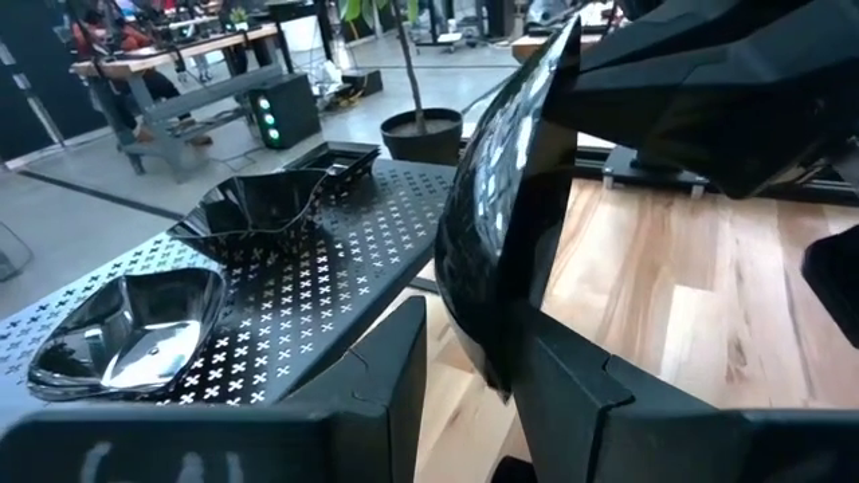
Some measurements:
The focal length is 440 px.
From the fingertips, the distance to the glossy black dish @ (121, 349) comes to 193 millimeters.
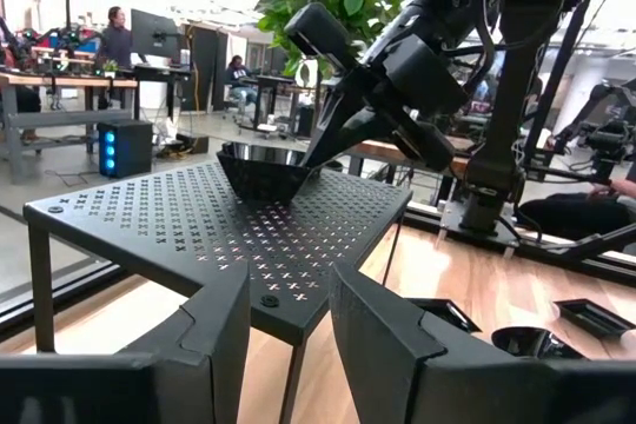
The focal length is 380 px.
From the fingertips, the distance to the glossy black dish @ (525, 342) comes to 401 millimeters.
